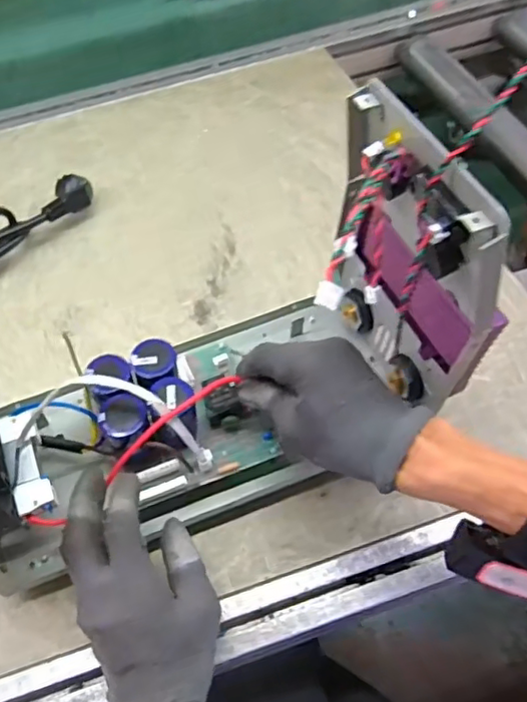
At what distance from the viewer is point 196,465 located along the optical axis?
1.423 feet

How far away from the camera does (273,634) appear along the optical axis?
41.8 cm

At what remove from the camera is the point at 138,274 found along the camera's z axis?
592 millimetres

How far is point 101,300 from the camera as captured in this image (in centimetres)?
57.5

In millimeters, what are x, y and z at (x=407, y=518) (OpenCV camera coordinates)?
(106, 128, 467)

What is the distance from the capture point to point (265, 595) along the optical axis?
0.430m

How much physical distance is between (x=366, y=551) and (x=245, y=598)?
0.322ft

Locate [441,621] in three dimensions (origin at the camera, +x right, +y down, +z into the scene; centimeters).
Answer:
(32.8, 51.5, 116.8)

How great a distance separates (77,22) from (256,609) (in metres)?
0.839

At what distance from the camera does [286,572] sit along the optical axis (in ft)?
1.462

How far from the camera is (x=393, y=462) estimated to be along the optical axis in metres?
0.370

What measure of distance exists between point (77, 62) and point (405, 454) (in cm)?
71.0

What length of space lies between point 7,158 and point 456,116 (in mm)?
564

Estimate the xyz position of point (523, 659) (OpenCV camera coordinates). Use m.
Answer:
(0.466, 0.568, 1.150)

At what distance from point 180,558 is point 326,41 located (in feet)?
2.440

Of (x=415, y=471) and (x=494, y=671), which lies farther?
(x=494, y=671)

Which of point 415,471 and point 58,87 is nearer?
point 415,471

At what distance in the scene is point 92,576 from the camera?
1.153ft

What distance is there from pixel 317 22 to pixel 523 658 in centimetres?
113.4

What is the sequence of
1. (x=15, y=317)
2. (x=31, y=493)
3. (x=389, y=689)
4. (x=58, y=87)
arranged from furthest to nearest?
(x=389, y=689)
(x=58, y=87)
(x=15, y=317)
(x=31, y=493)

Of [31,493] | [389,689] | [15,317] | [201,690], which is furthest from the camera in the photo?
[389,689]

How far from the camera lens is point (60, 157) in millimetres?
681

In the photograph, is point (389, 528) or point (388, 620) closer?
point (389, 528)
